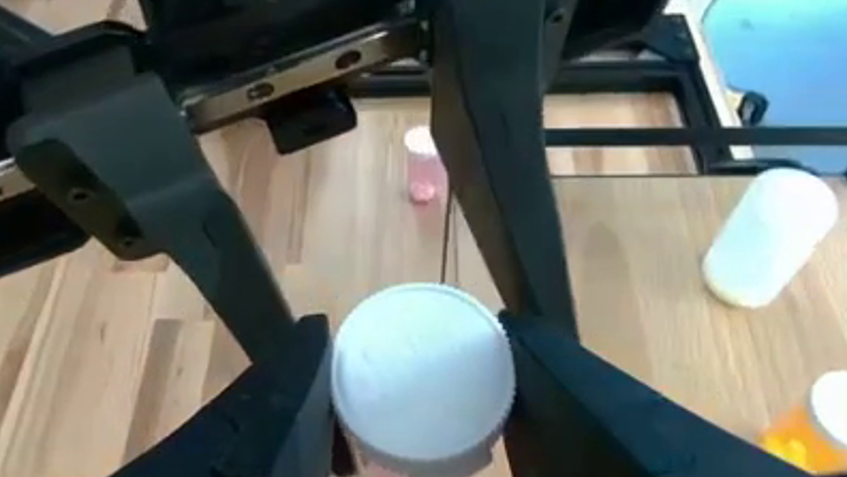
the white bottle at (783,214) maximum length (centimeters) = 6
